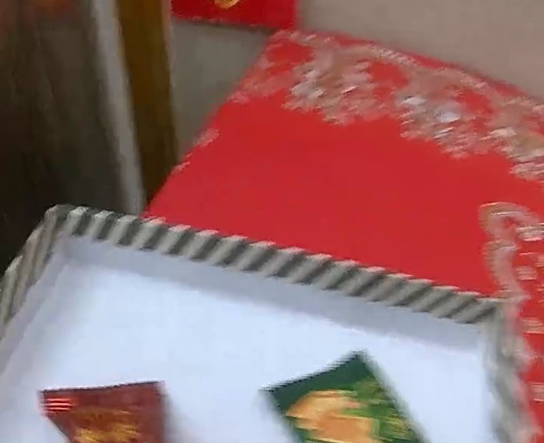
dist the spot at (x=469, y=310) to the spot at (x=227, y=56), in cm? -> Looks like 53.4 cm.
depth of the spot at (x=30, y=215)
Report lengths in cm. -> Roughly 47.9 cm.
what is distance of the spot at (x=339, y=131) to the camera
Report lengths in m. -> Estimated at 0.375 m.
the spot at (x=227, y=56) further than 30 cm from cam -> yes
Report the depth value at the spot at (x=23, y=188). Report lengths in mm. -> Around 457 mm.
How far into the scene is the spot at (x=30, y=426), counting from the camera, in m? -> The camera is 0.160 m from the spot at (x=30, y=426).
